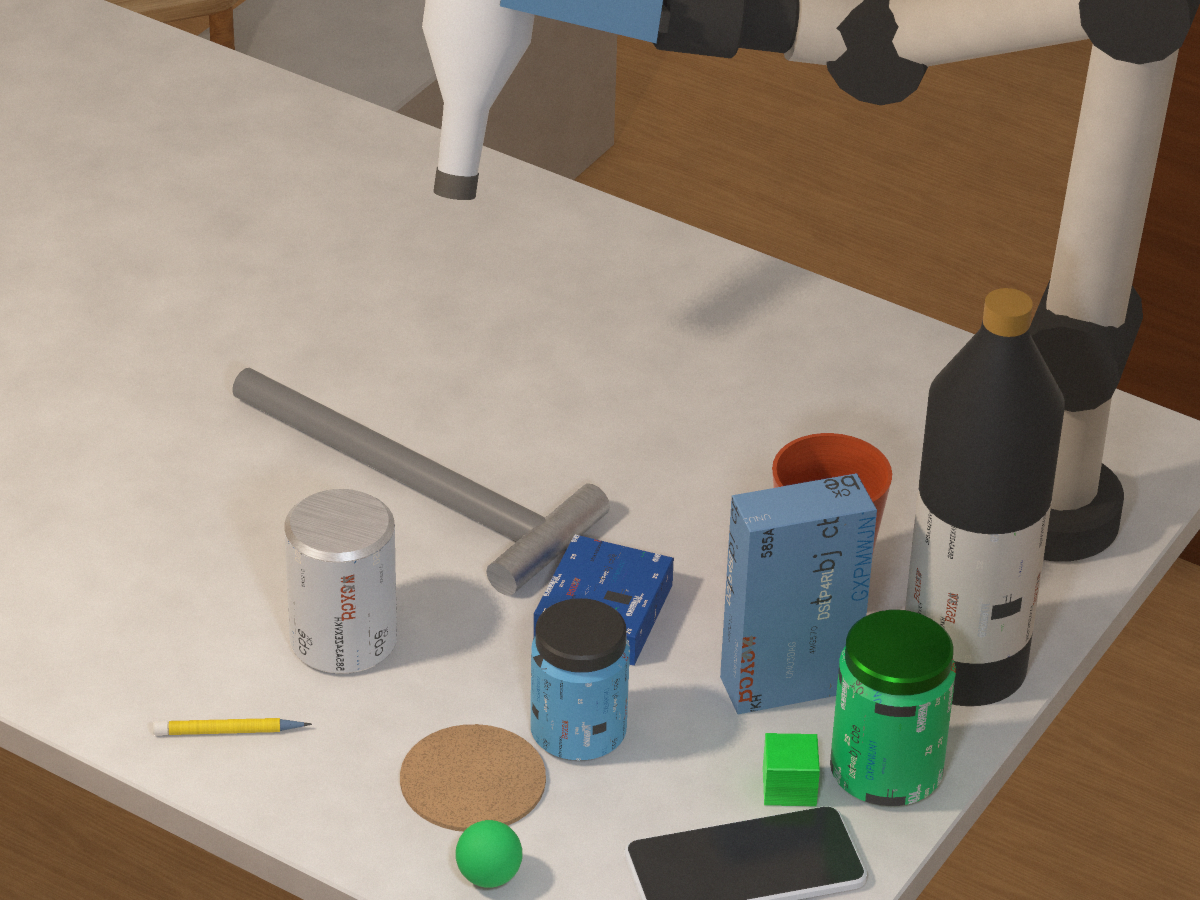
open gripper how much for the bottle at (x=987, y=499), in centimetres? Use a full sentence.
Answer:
For the bottle at (x=987, y=499), the width is 9 cm.
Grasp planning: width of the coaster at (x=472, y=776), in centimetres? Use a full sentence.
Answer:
The span of the coaster at (x=472, y=776) from edge to edge is 10 cm.
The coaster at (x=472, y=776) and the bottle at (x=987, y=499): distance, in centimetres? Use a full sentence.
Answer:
The bottle at (x=987, y=499) lies at a distance from the coaster at (x=472, y=776) of about 38 cm.
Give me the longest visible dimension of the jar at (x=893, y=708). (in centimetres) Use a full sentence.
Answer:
The estimated length of the jar at (x=893, y=708) is 13 cm.
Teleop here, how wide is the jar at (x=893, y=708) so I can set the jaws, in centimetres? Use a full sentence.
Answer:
Side to side, the width of the jar at (x=893, y=708) is about 7 cm.
